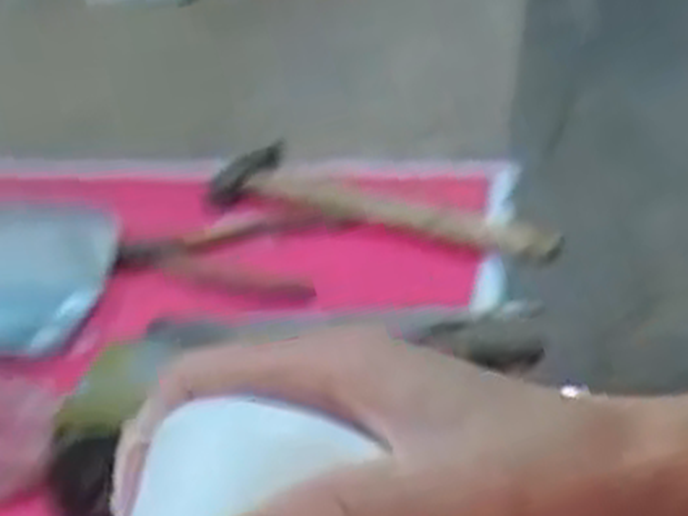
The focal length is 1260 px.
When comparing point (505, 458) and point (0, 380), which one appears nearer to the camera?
point (505, 458)

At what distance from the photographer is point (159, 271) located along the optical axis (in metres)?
0.769

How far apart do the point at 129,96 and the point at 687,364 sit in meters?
1.308

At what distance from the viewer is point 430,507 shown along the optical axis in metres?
0.266

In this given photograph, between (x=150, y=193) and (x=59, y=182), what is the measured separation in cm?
6.4

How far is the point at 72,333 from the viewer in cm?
72.2

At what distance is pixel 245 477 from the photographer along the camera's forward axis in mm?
270

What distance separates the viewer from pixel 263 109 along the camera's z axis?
122.9 centimetres

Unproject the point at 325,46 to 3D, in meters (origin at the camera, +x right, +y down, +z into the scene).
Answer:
(-0.018, -0.209, 1.244)

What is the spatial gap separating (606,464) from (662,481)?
0.016 m

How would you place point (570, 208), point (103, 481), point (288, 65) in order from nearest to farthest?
point (103, 481)
point (288, 65)
point (570, 208)

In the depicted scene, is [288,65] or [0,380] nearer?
[0,380]

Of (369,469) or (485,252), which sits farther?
(485,252)

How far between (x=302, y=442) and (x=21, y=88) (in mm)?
906

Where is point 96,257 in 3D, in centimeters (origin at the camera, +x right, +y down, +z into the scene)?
(-14.6, 0.0, 75.2)

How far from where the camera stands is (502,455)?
28.1cm

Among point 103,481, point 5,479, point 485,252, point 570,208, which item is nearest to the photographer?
point 103,481

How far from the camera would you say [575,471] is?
0.288 metres

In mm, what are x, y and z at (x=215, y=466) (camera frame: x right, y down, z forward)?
(-28, 45, 273)

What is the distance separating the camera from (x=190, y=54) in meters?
1.119

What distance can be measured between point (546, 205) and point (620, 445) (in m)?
1.489

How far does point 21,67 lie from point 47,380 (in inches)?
19.11

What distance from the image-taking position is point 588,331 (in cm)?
195.6
